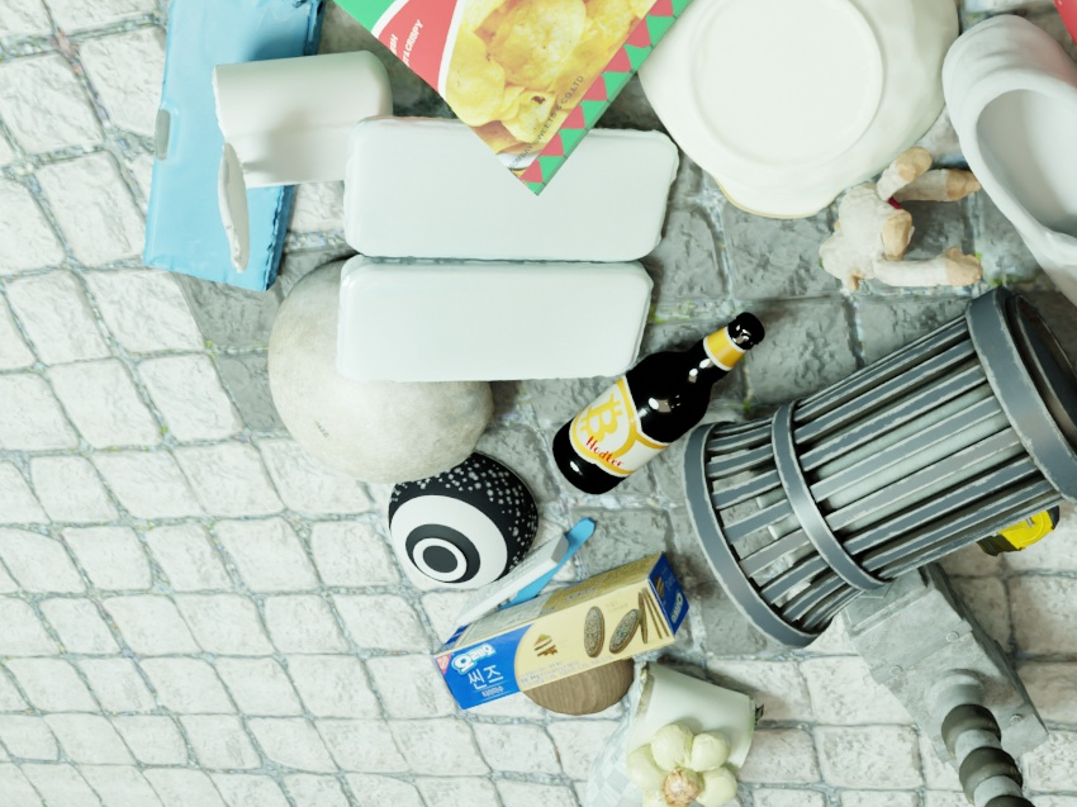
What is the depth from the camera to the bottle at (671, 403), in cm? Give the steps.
Opposite edges: (564, 477), (760, 320)
Actual span across the view ~ 17.5 cm
Span in pixels = sqrt((760 - 564)**2 + (477 - 320)**2) = 251 px
Focal length ~ 1160 px
Distance from the camera = focal length * actual span / span in pixels = 1160 * 17.5 / 251 = 80.9 cm
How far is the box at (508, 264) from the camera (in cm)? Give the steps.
Opposite edges: (344, 224), (664, 224)
Actual span across the view ~ 20.4 cm
Span in pixels = 664 - 344 = 320 px
Distance from the camera = focal length * actual span / span in pixels = 1160 * 20.4 / 320 = 74.0 cm
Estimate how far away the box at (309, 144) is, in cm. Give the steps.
Opposite edges: (244, 63), (244, 267)
Actual span across the view ~ 12.1 cm
Span in pixels = 267 - 63 = 204 px
Distance from the camera = focal length * actual span / span in pixels = 1160 * 12.1 / 204 = 68.8 cm
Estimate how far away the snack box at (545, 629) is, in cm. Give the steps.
Opposite edges: (442, 678), (682, 589)
Actual span across the view ~ 20.8 cm
Span in pixels = sqrt((682 - 442)**2 + (678 - 589)**2) = 256 px
Distance from the camera = focal length * actual span / span in pixels = 1160 * 20.8 / 256 = 94.2 cm
